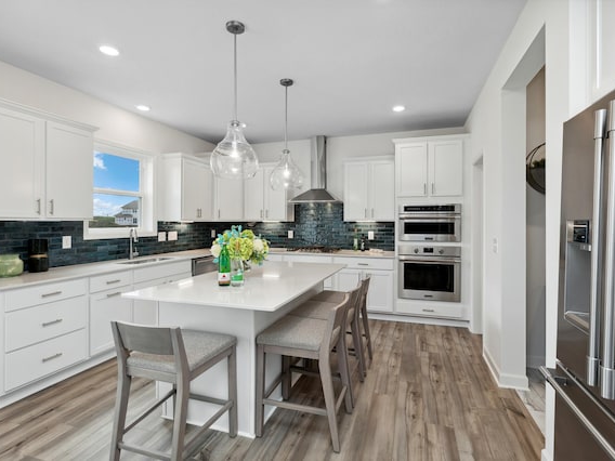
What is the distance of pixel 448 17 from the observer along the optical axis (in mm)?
2236

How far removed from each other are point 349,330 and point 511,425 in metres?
1.64

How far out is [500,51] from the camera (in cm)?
261

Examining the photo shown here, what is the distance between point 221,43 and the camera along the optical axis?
2.59 m

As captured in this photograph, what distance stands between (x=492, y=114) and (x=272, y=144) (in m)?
3.68

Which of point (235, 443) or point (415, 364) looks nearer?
point (235, 443)

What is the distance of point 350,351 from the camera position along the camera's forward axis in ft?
10.1

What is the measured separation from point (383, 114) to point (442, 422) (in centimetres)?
343

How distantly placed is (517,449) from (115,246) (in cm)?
425

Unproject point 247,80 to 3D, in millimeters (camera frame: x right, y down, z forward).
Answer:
(-583, -1465, 3233)

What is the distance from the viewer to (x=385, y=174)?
4752 mm

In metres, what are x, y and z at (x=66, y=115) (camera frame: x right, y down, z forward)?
(-2.43, -1.17, 3.40)

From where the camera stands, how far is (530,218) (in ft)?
9.72

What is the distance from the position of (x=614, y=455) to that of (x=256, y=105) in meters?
3.97

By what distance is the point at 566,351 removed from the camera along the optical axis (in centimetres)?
117

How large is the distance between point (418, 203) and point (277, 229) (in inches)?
96.8

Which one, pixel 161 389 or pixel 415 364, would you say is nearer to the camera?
pixel 161 389

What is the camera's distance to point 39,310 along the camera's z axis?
2634mm

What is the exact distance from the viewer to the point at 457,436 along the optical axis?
2025 millimetres

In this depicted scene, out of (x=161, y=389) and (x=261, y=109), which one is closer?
(x=161, y=389)

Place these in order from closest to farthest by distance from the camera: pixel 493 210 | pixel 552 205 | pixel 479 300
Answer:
1. pixel 552 205
2. pixel 493 210
3. pixel 479 300

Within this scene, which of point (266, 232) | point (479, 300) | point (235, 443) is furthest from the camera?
point (266, 232)

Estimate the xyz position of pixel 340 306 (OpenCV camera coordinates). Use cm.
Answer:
(20, 46, 199)
